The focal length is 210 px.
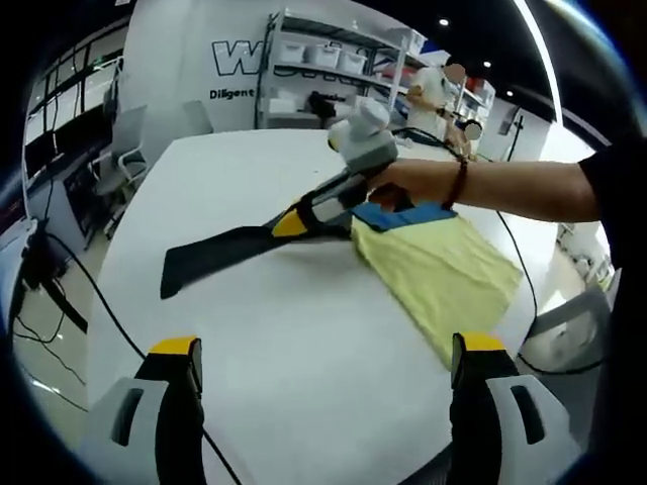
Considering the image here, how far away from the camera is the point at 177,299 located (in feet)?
0.668

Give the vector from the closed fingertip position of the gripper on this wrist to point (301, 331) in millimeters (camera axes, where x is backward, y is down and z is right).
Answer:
(-86, 44, -26)

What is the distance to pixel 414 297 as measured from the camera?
267 mm

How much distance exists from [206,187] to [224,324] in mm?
339

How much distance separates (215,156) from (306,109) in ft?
6.553

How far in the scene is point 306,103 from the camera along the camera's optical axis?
6.919ft

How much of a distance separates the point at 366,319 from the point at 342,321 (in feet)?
0.095

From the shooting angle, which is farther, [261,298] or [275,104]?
[275,104]

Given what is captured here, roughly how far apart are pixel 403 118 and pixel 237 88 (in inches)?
106.03

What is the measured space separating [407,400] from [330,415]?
0.079m

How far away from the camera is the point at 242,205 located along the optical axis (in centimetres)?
37.3

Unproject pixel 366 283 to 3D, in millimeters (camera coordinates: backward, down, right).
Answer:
(-277, 55, 50)

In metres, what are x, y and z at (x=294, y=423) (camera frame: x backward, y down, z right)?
(-0.134, 0.157, -0.029)

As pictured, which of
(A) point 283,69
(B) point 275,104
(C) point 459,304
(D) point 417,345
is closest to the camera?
(D) point 417,345

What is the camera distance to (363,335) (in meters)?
0.216

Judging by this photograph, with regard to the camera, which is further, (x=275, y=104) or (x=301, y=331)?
(x=275, y=104)

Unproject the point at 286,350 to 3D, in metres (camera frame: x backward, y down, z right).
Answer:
(-0.191, 0.107, -0.042)

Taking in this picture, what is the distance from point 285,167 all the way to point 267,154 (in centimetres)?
13.1

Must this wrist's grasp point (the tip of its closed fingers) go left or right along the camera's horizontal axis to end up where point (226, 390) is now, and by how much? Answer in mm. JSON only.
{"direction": "left", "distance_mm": 90}

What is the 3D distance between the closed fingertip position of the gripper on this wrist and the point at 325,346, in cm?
9.6

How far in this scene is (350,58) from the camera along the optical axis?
5.437ft

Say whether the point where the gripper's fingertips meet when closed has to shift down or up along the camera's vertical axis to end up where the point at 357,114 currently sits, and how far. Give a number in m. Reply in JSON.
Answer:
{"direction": "up", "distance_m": 0.185}

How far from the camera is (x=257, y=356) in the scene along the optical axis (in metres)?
0.180

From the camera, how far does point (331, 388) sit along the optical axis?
0.167m

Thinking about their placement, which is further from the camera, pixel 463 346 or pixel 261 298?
pixel 261 298

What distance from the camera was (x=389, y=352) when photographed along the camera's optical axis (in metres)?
0.203

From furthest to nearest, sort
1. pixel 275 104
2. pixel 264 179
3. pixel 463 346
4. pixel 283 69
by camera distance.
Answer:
1. pixel 283 69
2. pixel 275 104
3. pixel 264 179
4. pixel 463 346
